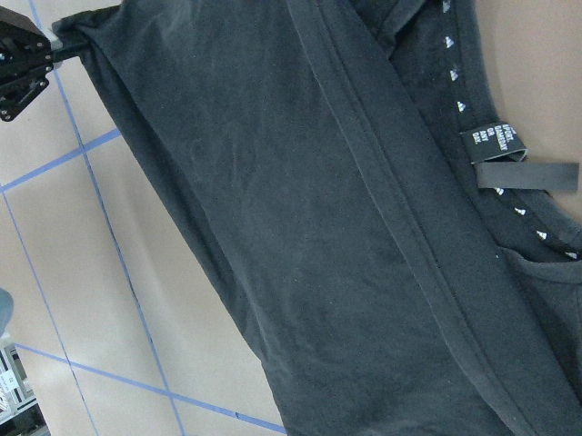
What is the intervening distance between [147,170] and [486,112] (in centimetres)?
33.8

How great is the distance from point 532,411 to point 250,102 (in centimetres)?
31.0

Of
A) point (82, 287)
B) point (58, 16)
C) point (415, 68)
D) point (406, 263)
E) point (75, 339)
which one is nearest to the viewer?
point (415, 68)

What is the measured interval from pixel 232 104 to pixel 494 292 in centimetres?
26.0

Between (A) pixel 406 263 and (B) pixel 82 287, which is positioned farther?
(B) pixel 82 287

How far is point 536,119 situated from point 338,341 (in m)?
0.240

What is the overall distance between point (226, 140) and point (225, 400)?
363 millimetres

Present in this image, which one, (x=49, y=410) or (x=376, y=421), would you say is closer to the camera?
(x=376, y=421)

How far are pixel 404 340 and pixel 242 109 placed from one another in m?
0.239

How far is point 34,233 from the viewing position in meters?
0.820

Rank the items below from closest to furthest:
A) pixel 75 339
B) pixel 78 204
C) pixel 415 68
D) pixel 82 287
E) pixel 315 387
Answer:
1. pixel 415 68
2. pixel 315 387
3. pixel 78 204
4. pixel 82 287
5. pixel 75 339

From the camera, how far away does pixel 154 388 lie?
0.691 m

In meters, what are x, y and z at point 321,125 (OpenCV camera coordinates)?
(0.023, -0.072, 0.331)

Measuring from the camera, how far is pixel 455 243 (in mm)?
275

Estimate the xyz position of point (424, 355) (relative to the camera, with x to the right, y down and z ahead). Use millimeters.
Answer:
(105, 110, 334)

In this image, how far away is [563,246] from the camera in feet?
0.840

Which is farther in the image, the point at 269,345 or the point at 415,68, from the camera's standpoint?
the point at 269,345

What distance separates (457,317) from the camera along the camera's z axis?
276mm

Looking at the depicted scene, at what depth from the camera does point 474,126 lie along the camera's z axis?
0.268 m

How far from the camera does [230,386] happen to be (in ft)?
1.789

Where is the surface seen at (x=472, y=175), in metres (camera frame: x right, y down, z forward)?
(0.119, -0.027, 0.278)

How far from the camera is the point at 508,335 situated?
0.882 ft

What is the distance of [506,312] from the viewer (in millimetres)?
269
